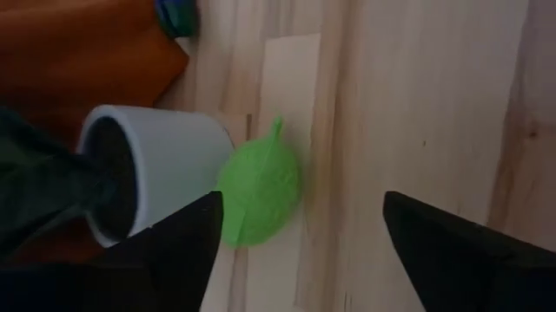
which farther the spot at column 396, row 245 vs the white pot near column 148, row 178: The white pot near column 148, row 178.
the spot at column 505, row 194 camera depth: 12.0 cm.
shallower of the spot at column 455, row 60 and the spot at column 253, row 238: The spot at column 455, row 60.
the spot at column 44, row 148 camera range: 14.4 cm.
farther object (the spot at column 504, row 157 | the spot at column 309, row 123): The spot at column 309, row 123.
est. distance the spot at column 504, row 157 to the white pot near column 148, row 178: 17.5 cm.
